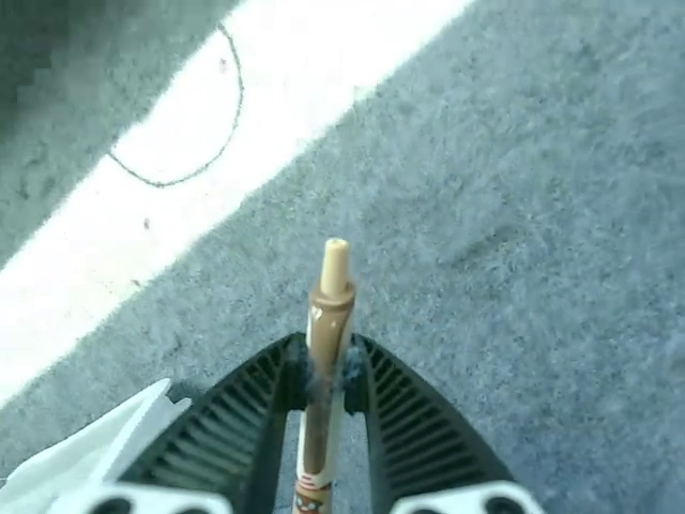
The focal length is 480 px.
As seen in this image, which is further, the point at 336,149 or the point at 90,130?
the point at 90,130

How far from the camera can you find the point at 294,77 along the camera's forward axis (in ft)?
0.755

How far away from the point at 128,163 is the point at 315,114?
0.111m

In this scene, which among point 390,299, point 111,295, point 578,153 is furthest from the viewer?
point 111,295

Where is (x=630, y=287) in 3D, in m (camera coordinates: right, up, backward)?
(0.104, -0.011, -0.182)

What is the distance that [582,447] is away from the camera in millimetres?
186

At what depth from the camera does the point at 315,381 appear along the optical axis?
0.119 metres

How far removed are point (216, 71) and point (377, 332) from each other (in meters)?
0.153

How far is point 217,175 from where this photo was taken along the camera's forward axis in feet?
0.801

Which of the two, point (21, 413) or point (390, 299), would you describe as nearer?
point (390, 299)

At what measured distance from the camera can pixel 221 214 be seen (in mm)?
243

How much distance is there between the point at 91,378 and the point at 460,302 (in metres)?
0.208

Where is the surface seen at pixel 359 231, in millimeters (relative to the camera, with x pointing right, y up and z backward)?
(2, 12, -219)

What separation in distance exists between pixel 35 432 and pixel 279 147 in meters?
0.223

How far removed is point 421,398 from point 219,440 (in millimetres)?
41

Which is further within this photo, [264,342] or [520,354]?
[264,342]

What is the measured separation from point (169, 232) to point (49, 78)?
126 millimetres

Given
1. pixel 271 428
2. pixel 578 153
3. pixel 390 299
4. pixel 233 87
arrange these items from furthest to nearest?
1. pixel 233 87
2. pixel 390 299
3. pixel 578 153
4. pixel 271 428

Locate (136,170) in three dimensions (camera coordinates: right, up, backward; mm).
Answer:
(-118, 47, -261)

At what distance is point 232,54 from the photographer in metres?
0.241

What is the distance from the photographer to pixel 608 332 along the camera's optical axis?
0.184 metres

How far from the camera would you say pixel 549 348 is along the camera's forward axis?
0.191 m

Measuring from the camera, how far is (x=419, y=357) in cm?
20.8
